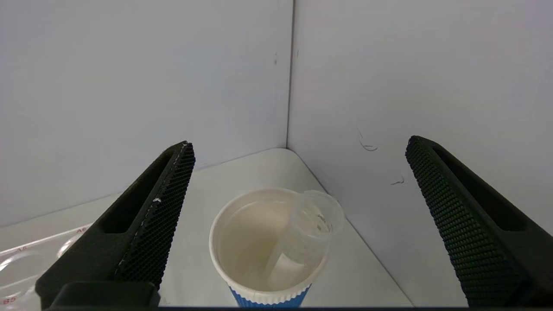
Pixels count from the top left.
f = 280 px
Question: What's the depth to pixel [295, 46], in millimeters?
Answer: 295 mm.

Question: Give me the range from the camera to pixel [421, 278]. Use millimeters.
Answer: 217 mm.

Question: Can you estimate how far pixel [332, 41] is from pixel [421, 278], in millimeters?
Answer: 203 mm.

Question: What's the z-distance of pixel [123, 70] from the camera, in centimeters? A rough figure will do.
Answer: 24 cm.

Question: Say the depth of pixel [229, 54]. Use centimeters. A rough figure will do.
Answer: 27 cm.

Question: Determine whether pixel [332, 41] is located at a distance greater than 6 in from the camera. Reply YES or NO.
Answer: YES.

